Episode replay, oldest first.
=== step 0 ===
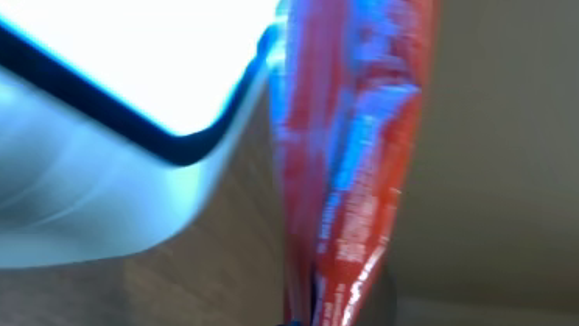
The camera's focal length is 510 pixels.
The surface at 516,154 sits 37.9 cm from the camera.
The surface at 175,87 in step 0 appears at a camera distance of 9.6 cm.
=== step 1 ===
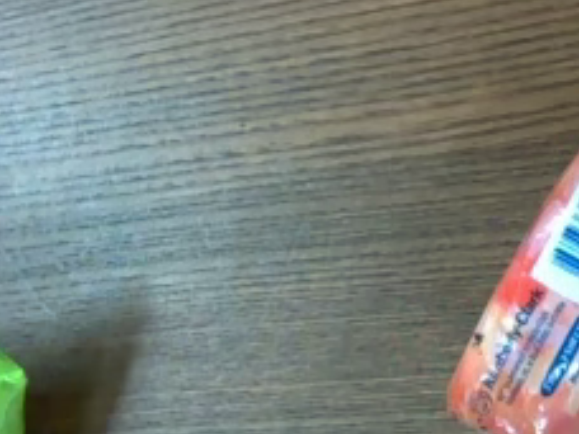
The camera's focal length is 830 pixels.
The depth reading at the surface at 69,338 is 22.1 cm.
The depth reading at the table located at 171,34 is 21.4 cm.
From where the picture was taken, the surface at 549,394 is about 12.3 cm away.
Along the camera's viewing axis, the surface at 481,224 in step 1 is 18.2 cm out.
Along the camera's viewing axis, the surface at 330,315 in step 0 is 7.4 cm out.
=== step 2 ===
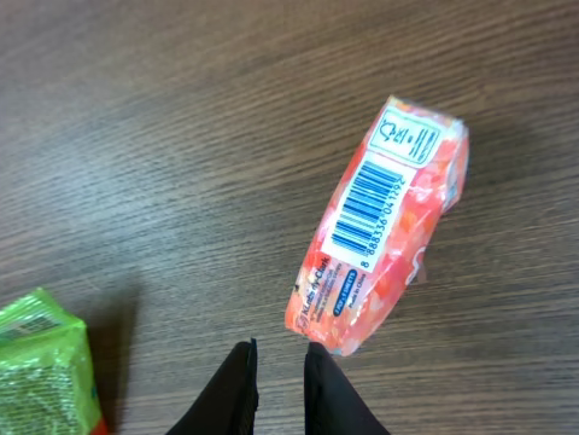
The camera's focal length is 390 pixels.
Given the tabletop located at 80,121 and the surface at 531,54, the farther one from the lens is the tabletop located at 80,121.
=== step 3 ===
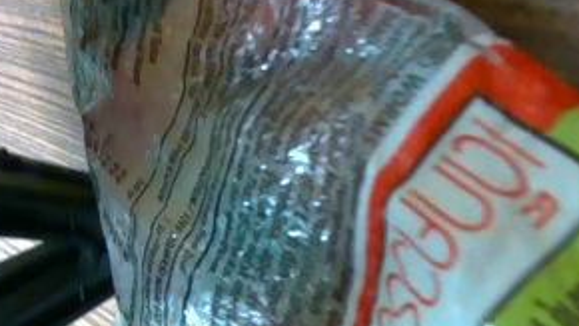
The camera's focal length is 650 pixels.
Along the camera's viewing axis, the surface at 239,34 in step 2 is 17.4 cm out.
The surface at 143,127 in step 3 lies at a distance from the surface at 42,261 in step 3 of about 4.9 cm.
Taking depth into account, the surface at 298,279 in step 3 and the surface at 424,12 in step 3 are 3.2 cm apart.
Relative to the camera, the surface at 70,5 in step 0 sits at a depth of 7.2 cm.
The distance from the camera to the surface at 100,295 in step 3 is 13.0 cm.
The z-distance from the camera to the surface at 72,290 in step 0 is 16.4 cm.
